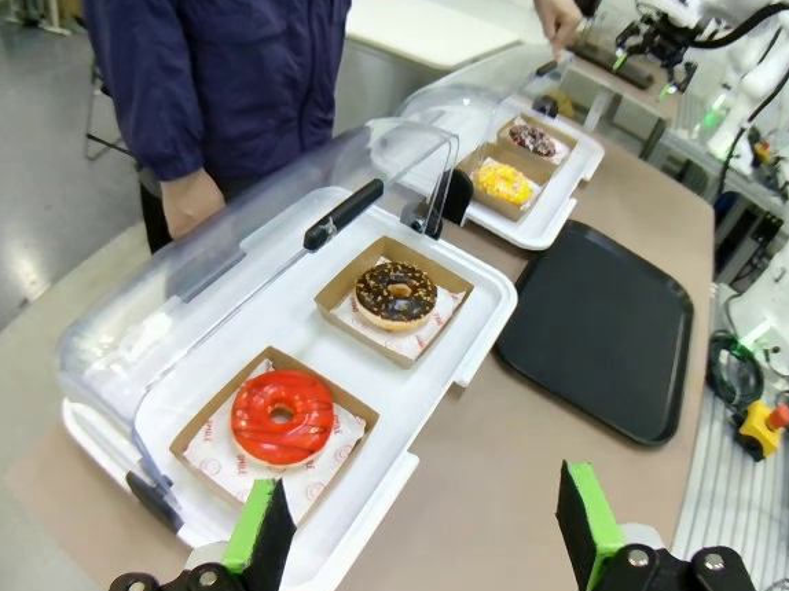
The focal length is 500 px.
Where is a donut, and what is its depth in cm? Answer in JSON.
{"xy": [283, 408], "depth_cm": 44.3}
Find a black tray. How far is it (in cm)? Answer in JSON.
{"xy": [598, 326], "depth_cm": 63.5}
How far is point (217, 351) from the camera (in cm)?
49.1
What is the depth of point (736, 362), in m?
0.85
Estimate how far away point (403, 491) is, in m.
0.45
